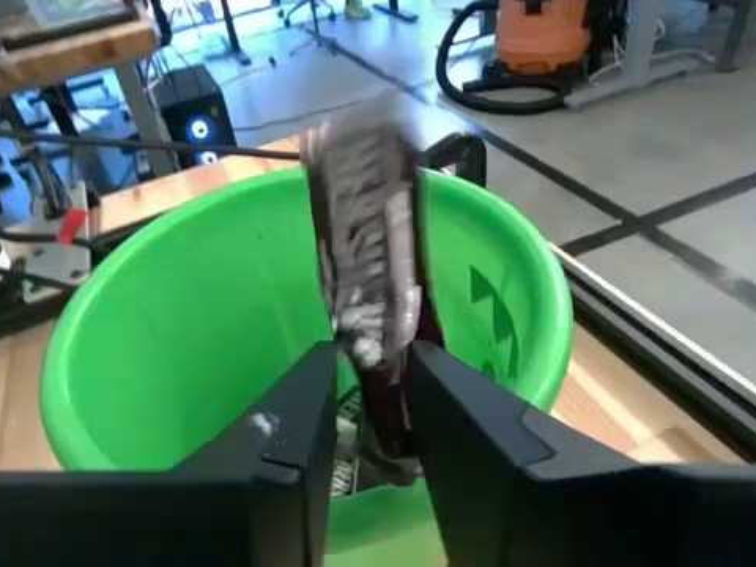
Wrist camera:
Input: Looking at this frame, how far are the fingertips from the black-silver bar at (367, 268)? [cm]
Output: approx. 2.2 centimeters
